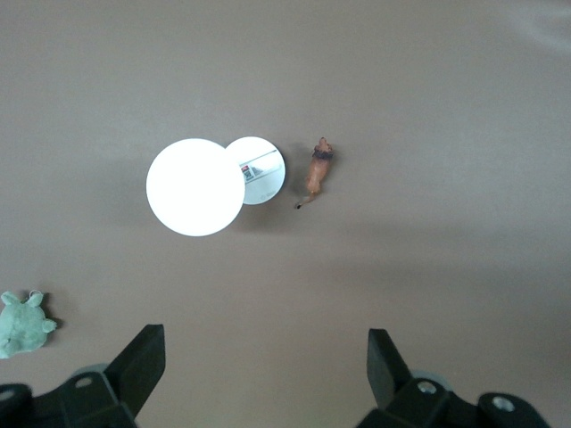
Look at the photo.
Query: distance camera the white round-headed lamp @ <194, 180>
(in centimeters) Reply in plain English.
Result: The distance from the camera to the white round-headed lamp @ <194, 180> is 41.8 cm.
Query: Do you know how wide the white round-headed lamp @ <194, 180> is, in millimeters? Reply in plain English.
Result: The true width of the white round-headed lamp @ <194, 180> is 118 mm.
